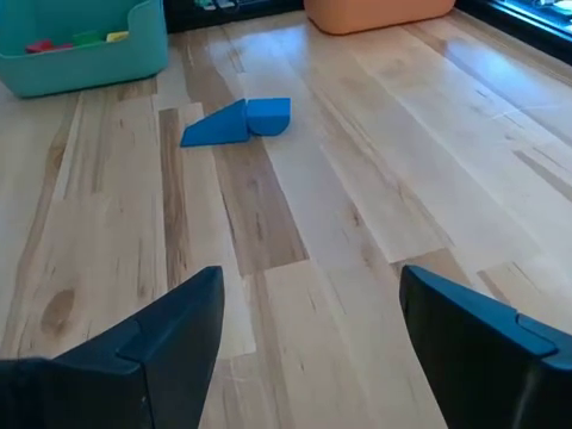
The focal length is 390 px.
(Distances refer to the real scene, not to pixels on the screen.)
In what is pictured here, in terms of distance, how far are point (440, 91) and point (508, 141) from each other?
3.61 inches

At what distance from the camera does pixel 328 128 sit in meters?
0.341

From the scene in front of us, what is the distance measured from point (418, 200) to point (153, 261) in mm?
182

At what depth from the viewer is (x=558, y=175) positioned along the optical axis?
0.274m

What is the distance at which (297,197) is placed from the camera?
0.920 ft

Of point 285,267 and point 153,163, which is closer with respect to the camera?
point 285,267

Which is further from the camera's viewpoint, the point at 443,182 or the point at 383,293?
the point at 443,182

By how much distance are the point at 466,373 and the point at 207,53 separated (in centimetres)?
48.7

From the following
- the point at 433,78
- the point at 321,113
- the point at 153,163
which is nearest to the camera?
the point at 153,163

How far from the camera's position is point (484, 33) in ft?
1.500

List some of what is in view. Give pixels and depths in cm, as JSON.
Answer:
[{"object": "teal tray", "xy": [70, 54], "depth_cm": 40.4}]

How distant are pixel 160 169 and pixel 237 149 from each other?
0.216ft

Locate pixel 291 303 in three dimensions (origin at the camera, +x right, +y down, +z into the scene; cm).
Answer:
(0.3, 5.0, 21.8)

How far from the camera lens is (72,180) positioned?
0.316 meters

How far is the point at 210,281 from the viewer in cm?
9.4

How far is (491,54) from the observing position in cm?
41.8

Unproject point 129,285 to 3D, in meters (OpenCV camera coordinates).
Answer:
(-0.096, 0.043, 0.234)

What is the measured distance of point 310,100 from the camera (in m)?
0.379
